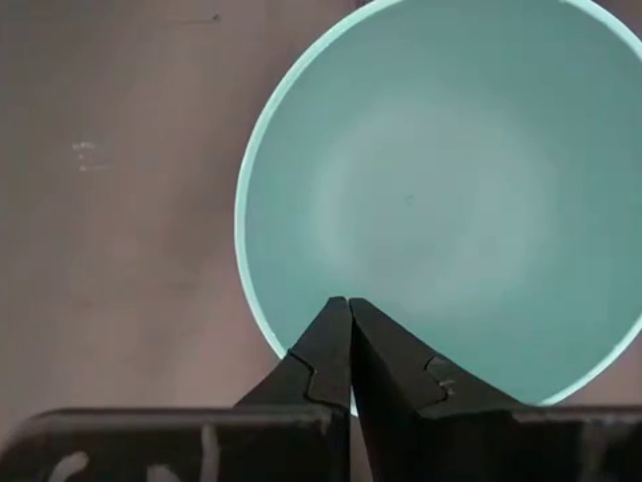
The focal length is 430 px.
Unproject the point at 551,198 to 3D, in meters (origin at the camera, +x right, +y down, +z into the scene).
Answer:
(0.101, -0.018, 0.191)

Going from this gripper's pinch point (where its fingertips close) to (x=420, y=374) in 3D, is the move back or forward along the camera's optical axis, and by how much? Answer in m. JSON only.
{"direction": "back", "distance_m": 0.043}

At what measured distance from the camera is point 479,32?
0.506ft

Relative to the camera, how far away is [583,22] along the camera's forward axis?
0.444ft

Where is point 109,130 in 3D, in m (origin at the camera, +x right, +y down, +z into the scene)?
(-0.096, -0.050, 0.193)

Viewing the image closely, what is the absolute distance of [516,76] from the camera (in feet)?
0.551

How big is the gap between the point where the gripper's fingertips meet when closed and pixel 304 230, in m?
0.086

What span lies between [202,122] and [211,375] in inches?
5.06

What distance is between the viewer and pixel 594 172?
0.564ft

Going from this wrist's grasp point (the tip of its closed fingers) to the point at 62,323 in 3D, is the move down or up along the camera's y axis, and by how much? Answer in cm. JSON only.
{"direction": "down", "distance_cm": 2.1}

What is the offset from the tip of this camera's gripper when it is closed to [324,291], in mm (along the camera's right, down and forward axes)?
(-6, 3, 87)

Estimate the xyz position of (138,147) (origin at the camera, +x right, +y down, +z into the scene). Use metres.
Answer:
(-0.084, -0.043, 0.196)

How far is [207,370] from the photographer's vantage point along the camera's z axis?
8.88 inches

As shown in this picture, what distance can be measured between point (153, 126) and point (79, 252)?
0.071m

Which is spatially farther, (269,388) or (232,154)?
(232,154)

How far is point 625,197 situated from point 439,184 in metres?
0.072

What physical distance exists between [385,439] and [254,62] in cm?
16.8

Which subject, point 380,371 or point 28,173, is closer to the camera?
point 380,371

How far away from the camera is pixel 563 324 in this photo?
0.176 meters

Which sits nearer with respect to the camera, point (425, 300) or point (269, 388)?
point (269, 388)

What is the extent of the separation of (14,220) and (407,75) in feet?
0.623

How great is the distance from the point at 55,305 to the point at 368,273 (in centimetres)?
15.6

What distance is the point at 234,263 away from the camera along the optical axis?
21.2cm

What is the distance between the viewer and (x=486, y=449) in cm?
4.1

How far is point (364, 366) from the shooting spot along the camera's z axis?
0.277 feet

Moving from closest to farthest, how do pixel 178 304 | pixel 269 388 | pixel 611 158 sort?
pixel 269 388 → pixel 611 158 → pixel 178 304

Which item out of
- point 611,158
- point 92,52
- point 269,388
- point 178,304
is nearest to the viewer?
point 269,388
